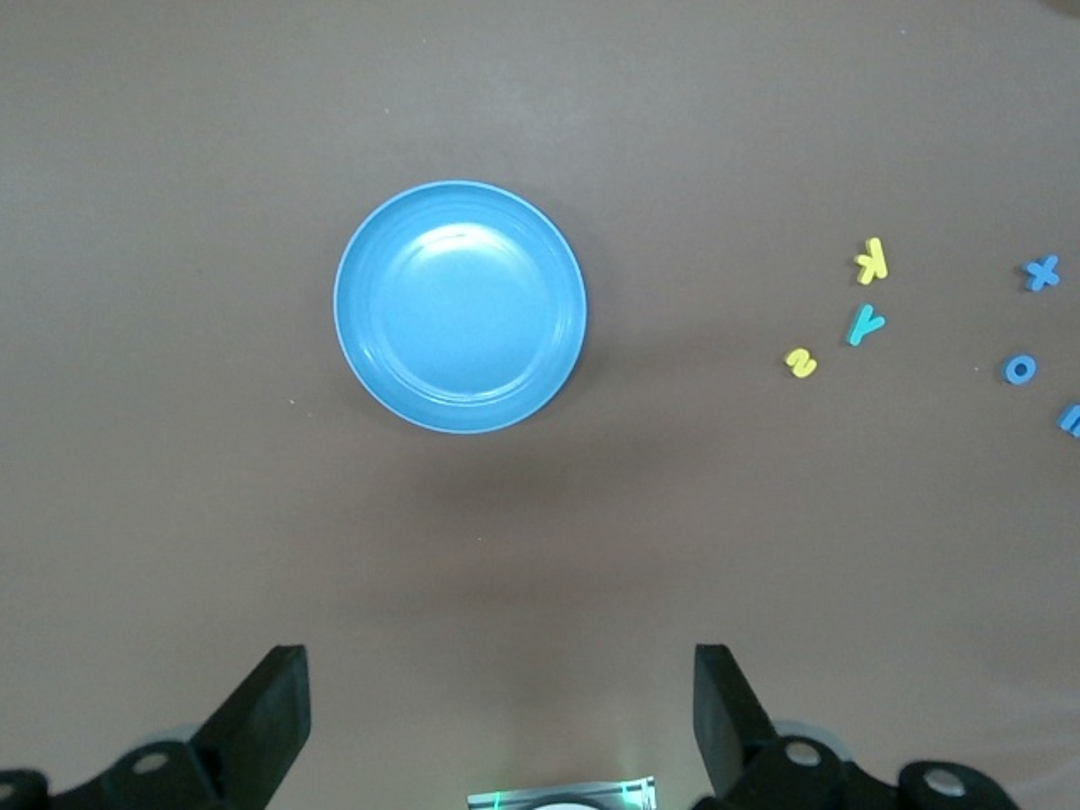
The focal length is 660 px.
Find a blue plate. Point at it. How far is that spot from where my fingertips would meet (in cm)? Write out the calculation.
Where the fingertips would meet: pixel (504, 659), depth: about 16.4 cm
Blue plate: pixel (459, 291), depth: about 52.6 cm
Forward = object depth - fingertip depth = 52.6 - 16.4 = 36.2 cm
Right of the fingertips: about -5.8 cm
Down from the fingertips: about -16.0 cm
Straight-line distance = sqrt(forward^2 + right^2 + down^2) = sqrt(36.2^2 + (-5.8)^2 + (-16.0)^2) = 40.0 cm
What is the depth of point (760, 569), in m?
0.605
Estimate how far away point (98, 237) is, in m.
0.514
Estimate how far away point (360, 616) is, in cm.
61.1
